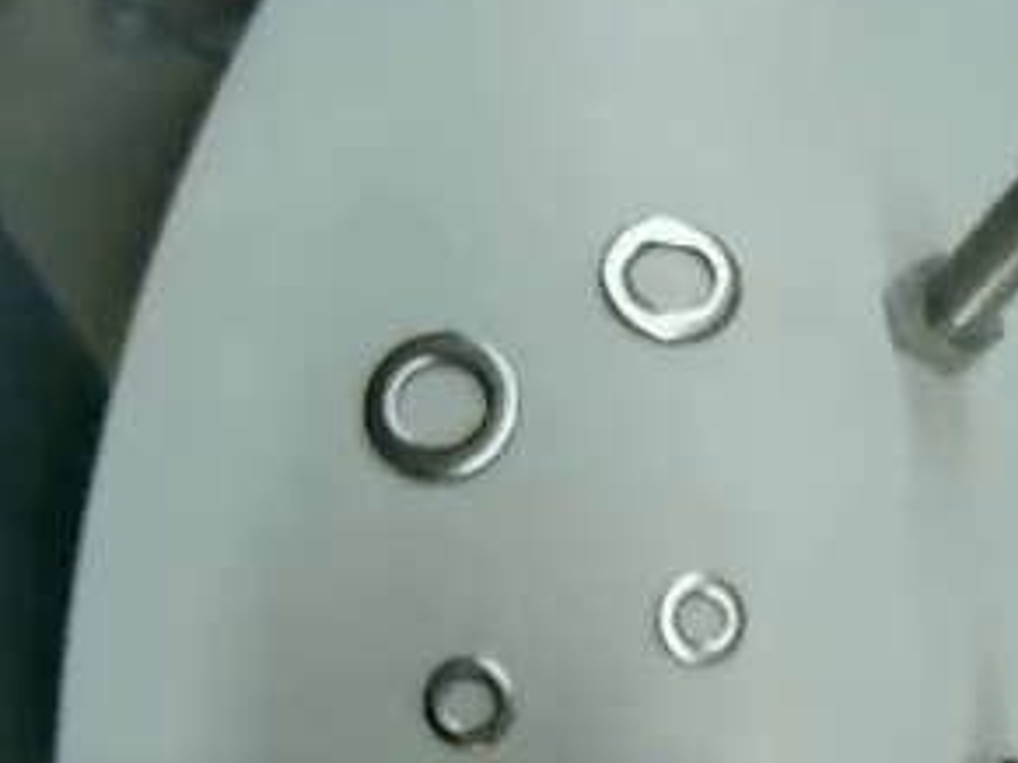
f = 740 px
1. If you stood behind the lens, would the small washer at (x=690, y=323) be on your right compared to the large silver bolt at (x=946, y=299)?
No
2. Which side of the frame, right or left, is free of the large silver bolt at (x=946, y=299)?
Left
